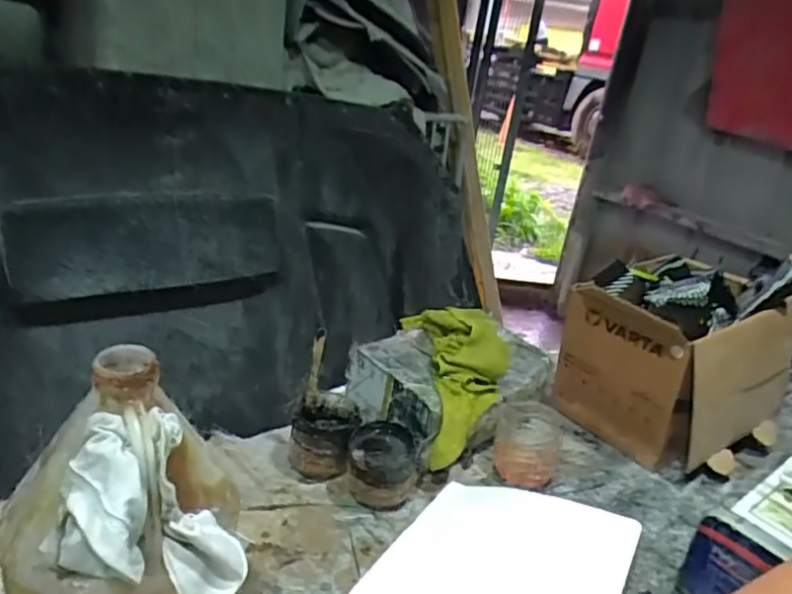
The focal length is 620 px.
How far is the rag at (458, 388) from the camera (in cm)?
76.5
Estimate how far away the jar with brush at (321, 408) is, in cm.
72.1
